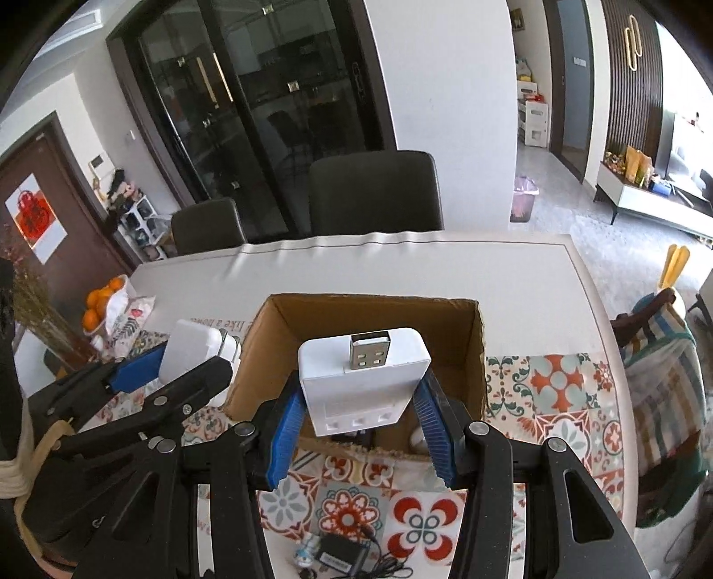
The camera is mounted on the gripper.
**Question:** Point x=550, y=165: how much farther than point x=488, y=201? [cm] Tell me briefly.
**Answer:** 84.4 centimetres.

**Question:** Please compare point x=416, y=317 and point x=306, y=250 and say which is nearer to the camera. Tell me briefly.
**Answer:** Point x=416, y=317 is closest.

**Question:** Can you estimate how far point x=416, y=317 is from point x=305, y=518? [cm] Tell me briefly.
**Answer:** About 29.1 centimetres apart.

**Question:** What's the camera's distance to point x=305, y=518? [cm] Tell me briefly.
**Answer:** The camera is 27.0 centimetres from point x=305, y=518.

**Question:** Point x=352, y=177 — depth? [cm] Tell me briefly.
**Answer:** Maybe 69.2 centimetres.

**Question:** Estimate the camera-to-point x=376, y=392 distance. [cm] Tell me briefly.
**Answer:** Around 10.7 centimetres.

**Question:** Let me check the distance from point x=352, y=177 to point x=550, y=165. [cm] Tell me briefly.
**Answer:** I'd say 277.5 centimetres.

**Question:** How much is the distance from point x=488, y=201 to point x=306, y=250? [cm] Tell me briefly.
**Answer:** The distance is about 114.3 centimetres.

